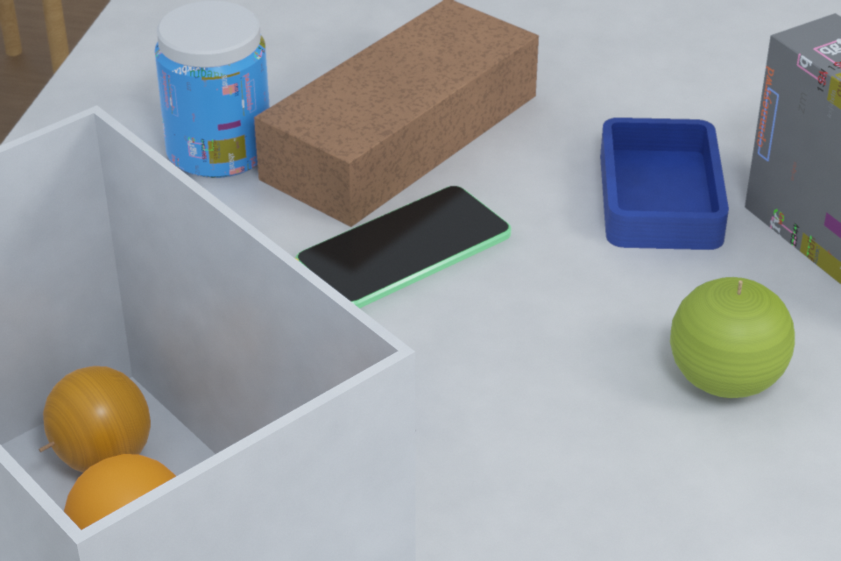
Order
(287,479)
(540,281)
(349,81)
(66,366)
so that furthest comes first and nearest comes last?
(349,81) → (540,281) → (66,366) → (287,479)

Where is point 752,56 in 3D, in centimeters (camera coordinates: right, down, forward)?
(29.4, -19.8, 149.9)

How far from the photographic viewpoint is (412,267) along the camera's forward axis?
125.4cm

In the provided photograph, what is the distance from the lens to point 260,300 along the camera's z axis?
962mm

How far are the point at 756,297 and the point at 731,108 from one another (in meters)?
0.353

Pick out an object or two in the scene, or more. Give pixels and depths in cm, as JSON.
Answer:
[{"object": "jar", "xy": [211, 87], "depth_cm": 129.5}, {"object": "box", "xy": [396, 110], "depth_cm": 132.1}]

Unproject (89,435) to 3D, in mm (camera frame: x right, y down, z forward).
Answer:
(-205, 96, 1052)

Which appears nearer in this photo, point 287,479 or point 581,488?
point 287,479

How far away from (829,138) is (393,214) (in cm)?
33.1

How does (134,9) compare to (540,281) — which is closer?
(540,281)

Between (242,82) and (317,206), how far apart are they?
111 millimetres

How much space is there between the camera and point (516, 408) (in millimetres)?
1148

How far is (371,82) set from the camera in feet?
4.434

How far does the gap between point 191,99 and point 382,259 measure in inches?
7.76

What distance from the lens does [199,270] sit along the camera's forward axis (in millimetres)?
1009

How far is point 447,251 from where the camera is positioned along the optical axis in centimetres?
126.9

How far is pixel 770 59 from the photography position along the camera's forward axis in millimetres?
1235

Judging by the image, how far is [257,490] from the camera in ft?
2.724
